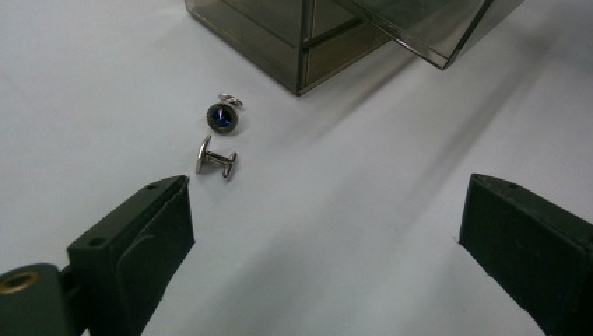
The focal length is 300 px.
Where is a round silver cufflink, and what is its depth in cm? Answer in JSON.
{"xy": [221, 115], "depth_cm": 17.5}
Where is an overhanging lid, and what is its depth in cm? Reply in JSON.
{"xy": [437, 27], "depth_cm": 11.5}
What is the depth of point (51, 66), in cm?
20.4
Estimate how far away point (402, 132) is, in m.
0.193
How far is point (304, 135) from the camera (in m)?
0.186
